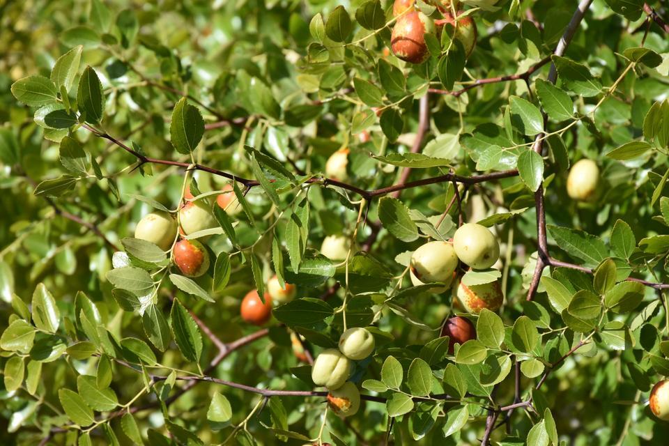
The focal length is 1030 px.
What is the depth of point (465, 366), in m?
0.749
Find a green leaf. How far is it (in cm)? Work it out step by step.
Location: (185, 332)
Endpoints: (174, 299), (196, 361)
Span in the image = sqrt((196 - 174)**2 + (361 - 299)**2) = 66 px
True span ~ 5.0 cm
Depth = focal length * true span / span in the image = 1030 * 5.0 / 66 = 78.0 cm
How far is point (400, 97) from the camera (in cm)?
84.2
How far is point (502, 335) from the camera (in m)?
0.725
